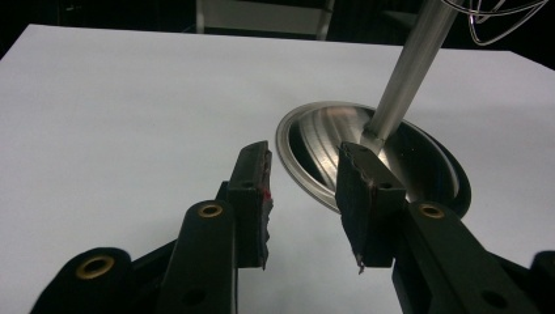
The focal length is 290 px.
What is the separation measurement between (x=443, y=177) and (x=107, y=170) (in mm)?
224

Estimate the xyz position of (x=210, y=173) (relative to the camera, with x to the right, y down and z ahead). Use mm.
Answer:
(-42, 10, 178)

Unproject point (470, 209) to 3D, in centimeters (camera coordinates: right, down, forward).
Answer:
(13.1, 3.6, 19.2)

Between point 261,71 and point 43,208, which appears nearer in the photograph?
point 43,208

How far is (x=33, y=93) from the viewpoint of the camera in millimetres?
211

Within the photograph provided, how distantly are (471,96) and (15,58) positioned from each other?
0.486 meters

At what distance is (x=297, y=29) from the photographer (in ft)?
5.561

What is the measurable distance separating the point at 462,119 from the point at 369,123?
148mm

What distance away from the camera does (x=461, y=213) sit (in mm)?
184

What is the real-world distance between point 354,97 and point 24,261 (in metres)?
0.279

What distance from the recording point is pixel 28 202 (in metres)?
0.141

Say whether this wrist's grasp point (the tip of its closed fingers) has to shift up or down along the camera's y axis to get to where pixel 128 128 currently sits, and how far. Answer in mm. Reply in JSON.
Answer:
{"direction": "up", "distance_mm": 22}

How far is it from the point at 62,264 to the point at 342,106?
0.754 feet

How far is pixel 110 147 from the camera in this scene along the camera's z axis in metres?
0.181

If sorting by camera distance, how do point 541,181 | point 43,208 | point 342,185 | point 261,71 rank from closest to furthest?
point 342,185 → point 43,208 → point 541,181 → point 261,71

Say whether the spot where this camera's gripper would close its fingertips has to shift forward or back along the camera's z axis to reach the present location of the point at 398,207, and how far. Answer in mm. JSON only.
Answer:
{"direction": "back", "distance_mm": 37}

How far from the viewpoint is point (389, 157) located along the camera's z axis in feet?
0.702

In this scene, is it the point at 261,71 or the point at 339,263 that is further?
the point at 261,71

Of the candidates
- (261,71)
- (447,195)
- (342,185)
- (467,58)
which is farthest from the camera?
(467,58)

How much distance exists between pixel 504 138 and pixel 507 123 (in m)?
0.041

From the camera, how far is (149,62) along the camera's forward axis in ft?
0.925

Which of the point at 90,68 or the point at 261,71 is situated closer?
the point at 90,68

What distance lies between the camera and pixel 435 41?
164 mm

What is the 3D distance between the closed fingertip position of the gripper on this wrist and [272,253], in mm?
57

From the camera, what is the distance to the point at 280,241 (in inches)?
5.86

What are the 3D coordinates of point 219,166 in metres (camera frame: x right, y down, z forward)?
(-0.038, 0.006, 0.184)

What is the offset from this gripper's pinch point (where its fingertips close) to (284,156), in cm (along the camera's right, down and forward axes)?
(-0.5, -0.3, 8.6)
